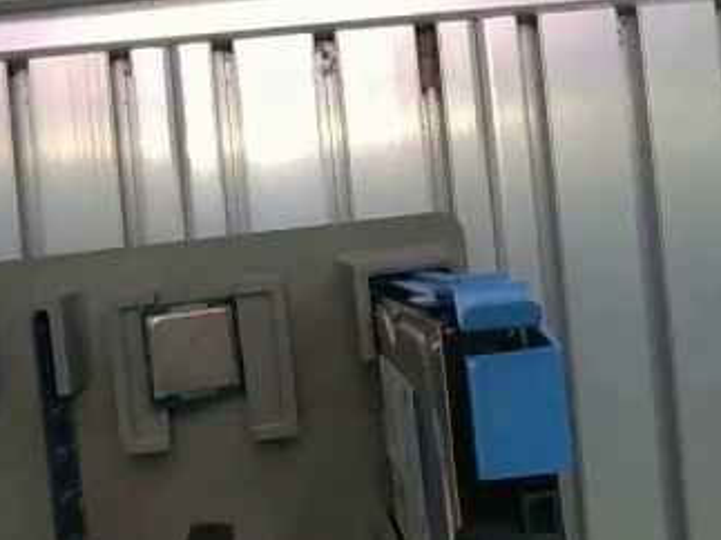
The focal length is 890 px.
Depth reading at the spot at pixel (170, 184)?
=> Depth: 338 millimeters.
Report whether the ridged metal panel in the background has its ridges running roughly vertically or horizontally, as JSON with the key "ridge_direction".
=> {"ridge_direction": "vertical"}
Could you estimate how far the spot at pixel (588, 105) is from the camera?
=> Maybe 353 millimeters.
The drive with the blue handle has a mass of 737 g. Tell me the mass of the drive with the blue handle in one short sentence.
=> The drive with the blue handle has a mass of 737 g.
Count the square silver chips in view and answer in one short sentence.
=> There is one square silver chip in view.
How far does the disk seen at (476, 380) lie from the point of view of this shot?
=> I'd estimate 187 millimeters.
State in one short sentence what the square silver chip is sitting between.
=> The square silver chip is sitting between two raised grey brackets on the grey holder.
